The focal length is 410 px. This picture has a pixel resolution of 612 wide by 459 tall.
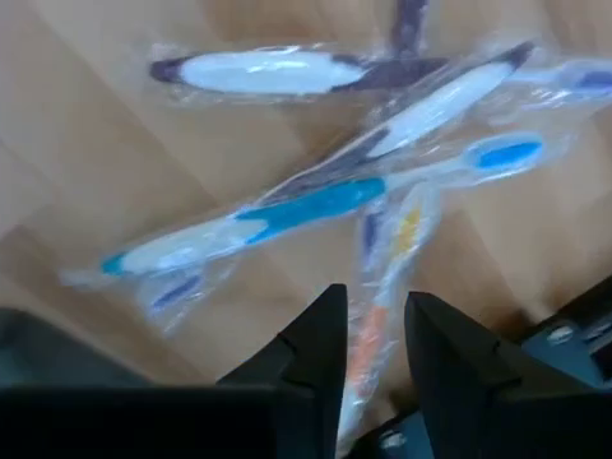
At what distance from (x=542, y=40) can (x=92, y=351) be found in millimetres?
243

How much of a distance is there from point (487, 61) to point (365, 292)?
0.387 ft

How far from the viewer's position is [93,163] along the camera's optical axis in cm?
16.5

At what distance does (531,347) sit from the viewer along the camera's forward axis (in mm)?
211

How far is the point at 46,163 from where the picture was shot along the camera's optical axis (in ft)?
0.535

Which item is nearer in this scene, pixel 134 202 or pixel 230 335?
pixel 134 202

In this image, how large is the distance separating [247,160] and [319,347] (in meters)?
0.114

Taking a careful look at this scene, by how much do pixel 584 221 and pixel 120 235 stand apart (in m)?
0.226

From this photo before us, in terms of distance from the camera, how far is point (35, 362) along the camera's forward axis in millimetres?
183

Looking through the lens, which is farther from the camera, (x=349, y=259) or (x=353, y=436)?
(x=353, y=436)

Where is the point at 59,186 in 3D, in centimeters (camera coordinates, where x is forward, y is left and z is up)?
(16.7, 9.5, 1.6)

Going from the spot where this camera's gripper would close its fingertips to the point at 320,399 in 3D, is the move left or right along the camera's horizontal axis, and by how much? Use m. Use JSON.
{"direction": "left", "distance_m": 0.017}

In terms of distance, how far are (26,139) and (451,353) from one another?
0.164 metres

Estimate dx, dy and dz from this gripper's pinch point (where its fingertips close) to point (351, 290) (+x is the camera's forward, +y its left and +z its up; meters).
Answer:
(0.098, -0.004, -0.011)

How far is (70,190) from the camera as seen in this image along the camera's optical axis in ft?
0.552

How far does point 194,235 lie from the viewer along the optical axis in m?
0.179

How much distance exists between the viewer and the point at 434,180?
7.06 inches

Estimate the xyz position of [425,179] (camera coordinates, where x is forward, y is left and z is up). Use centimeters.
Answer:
(17.8, -5.2, 2.2)

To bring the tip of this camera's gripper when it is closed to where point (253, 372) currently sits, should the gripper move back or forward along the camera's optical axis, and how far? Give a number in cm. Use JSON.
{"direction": "back", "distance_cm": 4.6}

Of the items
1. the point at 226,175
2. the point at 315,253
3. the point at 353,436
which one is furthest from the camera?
the point at 353,436

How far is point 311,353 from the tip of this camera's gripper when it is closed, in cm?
4.4

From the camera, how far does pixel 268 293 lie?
0.201 m

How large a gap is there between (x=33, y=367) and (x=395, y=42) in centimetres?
19.9

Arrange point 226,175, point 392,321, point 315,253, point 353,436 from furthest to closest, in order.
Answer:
point 353,436, point 392,321, point 315,253, point 226,175

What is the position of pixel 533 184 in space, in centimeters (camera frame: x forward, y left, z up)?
(19.4, -11.1, 2.2)

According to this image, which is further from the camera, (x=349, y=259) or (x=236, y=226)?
(x=349, y=259)

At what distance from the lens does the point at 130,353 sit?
206 mm
